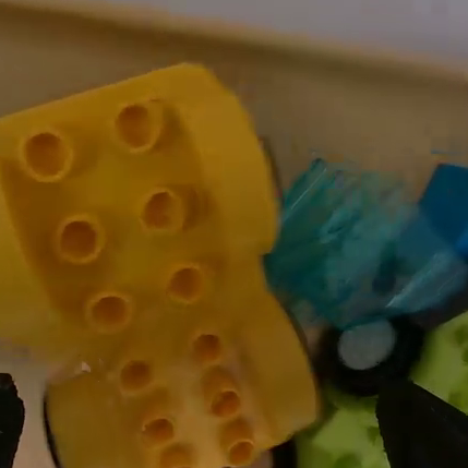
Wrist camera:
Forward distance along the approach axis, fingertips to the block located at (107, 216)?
6 millimetres
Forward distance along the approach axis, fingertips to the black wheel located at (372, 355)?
17 millimetres
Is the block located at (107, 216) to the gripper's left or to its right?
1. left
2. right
1
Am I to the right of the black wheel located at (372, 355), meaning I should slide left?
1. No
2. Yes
1
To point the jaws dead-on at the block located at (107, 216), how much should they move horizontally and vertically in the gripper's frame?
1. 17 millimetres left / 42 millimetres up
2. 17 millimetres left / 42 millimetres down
1
